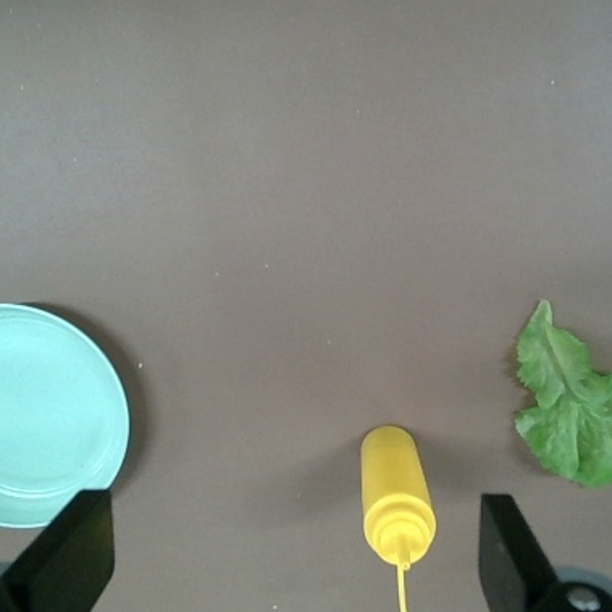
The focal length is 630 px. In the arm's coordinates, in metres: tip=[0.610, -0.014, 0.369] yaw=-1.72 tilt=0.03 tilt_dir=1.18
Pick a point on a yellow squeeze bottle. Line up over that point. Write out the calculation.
Yellow squeeze bottle: pixel (394, 494)
Going straight down, the gripper lands at: (338, 303)
Offset right in the picture ≈ 0.040 m
Offset up in the picture ≈ -0.111 m
Picture right, in the arm's axes = (cos(yaw), sin(yaw)) = (cos(-1.72), sin(-1.72)) = (-0.149, -0.989)
Picture up, in the arm's axes = (-sin(yaw), cos(yaw)) = (0.989, -0.149)
Move = offset right * picture right + offset up * picture up = 0.040 * (-0.149, -0.989) + (-0.111) * (0.989, -0.149) = (-0.116, -0.023) m
New position = tip + move = (0.610, -0.014) + (-0.116, -0.023) = (0.494, -0.037) m
Length of the move = sqrt((-0.116)^2 + (-0.023)^2) = 0.118 m
Lined up before moving (within 0.02 m)? 0.118 >= 0.02, so no
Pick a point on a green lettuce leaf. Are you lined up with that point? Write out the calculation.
Green lettuce leaf: pixel (591, 423)
Going straight down, the gripper lands at: (338, 303)
Offset right in the picture ≈ 0.216 m
Offset up in the picture ≈ -0.105 m
Picture right, in the arm's axes = (cos(yaw), sin(yaw)) = (cos(-1.72), sin(-1.72)) = (-0.149, -0.989)
Picture up, in the arm's axes = (-sin(yaw), cos(yaw)) = (0.989, -0.149)
Move = offset right * picture right + offset up * picture up = 0.216 * (-0.149, -0.989) + (-0.105) * (0.989, -0.149) = (-0.136, -0.198) m
New position = tip + move = (0.610, -0.014) + (-0.136, -0.198) = (0.474, -0.212) m
Length of the move = sqrt((-0.136)^2 + (-0.198)^2) = 0.240 m
Lined up (within 0.02 m)? 0.240 >= 0.02, so no
